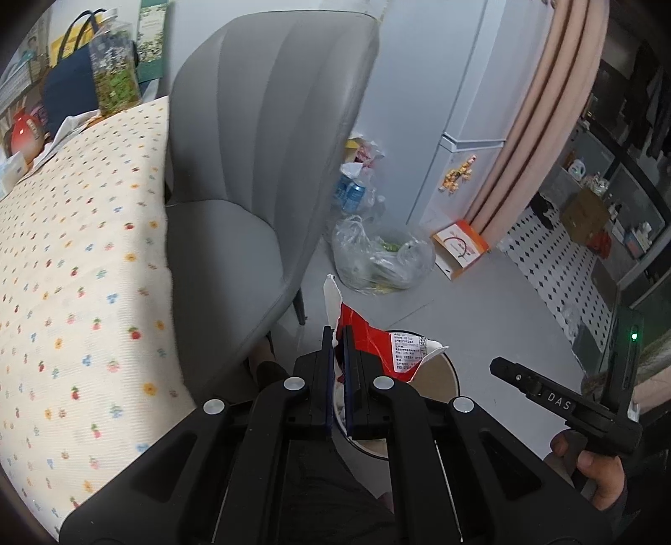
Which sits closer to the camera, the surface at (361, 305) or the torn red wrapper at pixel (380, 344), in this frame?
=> torn red wrapper at pixel (380, 344)
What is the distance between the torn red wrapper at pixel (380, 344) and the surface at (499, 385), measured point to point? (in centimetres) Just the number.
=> 103.2
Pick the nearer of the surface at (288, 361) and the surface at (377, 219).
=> surface at (288, 361)
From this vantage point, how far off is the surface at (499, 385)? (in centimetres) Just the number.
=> 82.3
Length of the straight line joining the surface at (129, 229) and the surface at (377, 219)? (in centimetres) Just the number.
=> 94.6
